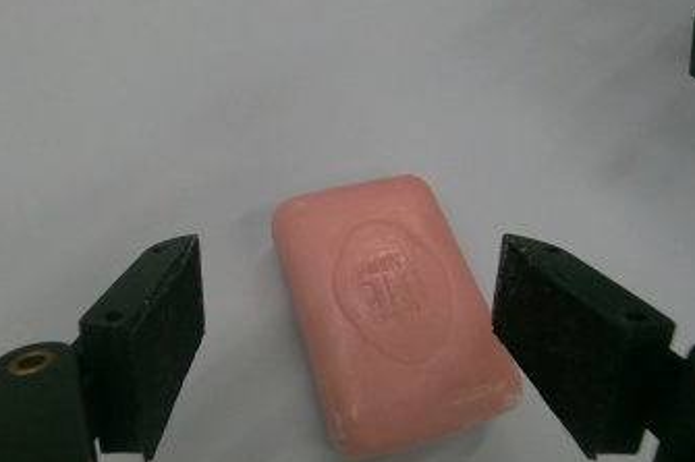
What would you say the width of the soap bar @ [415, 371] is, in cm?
about 5.1 cm
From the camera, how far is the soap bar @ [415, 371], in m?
about 0.116 m
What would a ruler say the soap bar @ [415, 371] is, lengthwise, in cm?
about 7.5 cm
